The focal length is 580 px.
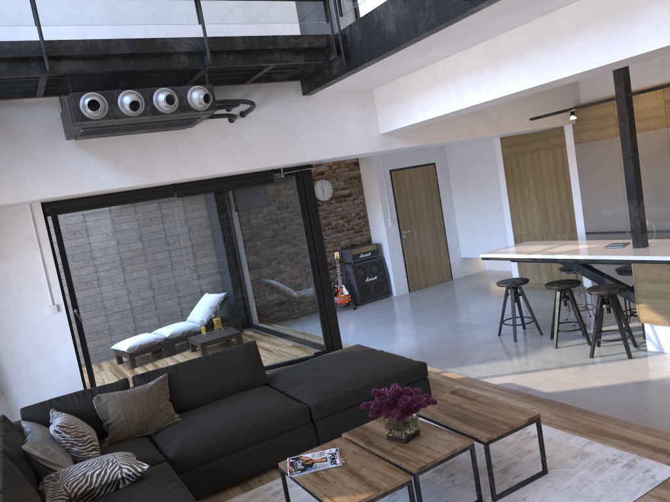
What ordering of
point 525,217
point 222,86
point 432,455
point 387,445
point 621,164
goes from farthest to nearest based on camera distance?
point 525,217 → point 621,164 → point 222,86 → point 387,445 → point 432,455

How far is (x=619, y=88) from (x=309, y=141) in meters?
2.90

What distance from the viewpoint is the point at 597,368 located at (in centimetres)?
511

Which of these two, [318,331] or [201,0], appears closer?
[201,0]

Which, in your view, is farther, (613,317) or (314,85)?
(613,317)

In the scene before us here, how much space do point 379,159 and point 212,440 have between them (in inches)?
270

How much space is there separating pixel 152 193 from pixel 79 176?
812mm

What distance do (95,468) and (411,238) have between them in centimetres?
755

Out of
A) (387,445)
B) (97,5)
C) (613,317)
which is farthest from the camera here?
(613,317)

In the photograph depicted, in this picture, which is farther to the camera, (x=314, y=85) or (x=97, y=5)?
(x=314, y=85)

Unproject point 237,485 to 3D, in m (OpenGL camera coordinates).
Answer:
(-0.62, -1.44, -3.69)

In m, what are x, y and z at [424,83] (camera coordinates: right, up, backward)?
(0.80, 1.58, -5.19)

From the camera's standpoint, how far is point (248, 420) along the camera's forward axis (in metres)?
3.76

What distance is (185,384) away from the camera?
13.7 feet

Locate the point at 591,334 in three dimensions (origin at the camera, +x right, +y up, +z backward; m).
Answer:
(2.68, -0.79, -6.06)

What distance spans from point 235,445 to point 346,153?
313cm

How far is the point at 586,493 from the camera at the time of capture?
2939 mm

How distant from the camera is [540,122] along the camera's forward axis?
23.2 feet

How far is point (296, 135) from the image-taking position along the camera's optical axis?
5.44m

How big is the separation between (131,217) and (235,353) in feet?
7.03

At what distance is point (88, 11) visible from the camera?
385 cm

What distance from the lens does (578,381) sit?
4.91m

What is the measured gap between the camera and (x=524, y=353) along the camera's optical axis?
5.85 metres
